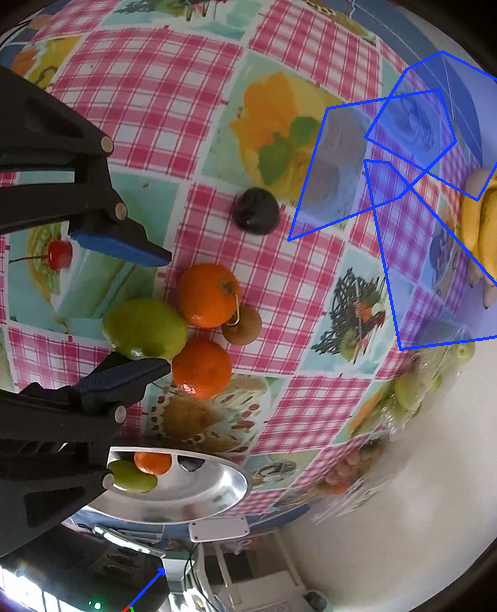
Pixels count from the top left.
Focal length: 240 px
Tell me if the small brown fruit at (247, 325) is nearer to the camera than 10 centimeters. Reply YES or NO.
NO
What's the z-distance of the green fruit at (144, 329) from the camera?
12.2 centimeters
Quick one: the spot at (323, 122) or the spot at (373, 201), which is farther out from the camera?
the spot at (373, 201)
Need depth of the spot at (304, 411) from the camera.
23.0 centimeters
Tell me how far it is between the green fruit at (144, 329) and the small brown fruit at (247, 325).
6.3 centimeters
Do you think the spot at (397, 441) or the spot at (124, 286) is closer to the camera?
the spot at (124, 286)
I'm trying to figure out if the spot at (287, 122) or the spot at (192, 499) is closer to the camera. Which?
the spot at (287, 122)
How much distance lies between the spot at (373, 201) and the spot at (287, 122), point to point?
9.6 centimeters
